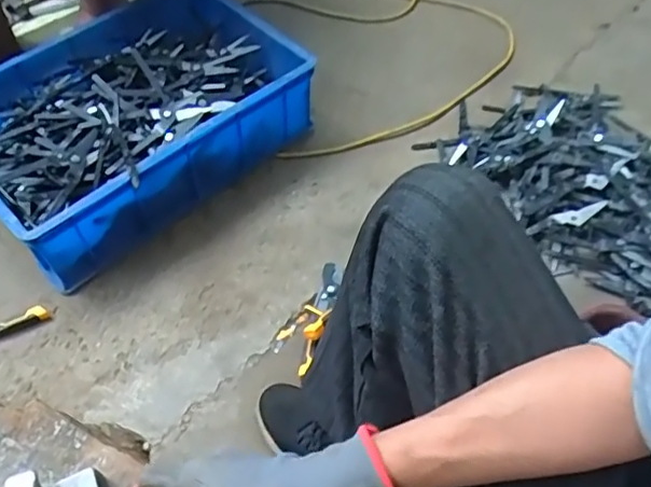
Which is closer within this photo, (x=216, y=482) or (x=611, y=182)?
(x=216, y=482)

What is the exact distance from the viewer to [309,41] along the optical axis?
1.124m

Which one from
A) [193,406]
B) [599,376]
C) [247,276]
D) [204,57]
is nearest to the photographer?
[599,376]

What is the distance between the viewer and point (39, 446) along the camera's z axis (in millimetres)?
454

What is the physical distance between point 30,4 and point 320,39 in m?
0.623

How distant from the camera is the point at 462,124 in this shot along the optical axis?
1050 millimetres

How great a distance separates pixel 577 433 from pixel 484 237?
5.00 inches

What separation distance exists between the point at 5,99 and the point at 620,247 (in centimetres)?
98.3

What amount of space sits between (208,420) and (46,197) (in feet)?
1.295

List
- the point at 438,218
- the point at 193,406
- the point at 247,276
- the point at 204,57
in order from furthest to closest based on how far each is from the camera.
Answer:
the point at 204,57
the point at 247,276
the point at 193,406
the point at 438,218

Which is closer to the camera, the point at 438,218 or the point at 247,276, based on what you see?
the point at 438,218

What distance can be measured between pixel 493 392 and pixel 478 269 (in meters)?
0.077

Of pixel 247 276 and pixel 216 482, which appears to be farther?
pixel 247 276

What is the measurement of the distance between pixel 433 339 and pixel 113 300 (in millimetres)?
604

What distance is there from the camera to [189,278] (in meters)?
0.891

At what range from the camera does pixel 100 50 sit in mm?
1029

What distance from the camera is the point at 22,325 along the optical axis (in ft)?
2.763

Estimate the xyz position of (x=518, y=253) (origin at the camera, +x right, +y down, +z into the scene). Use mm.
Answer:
(126, 7, 397)

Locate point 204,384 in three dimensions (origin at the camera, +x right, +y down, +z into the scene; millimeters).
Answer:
(-161, 186, 792)

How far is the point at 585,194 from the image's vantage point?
947 millimetres

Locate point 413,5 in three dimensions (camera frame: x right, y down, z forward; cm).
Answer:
(17.7, -48.0, 122.2)

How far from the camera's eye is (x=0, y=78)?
951 millimetres

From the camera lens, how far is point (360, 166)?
3.345ft
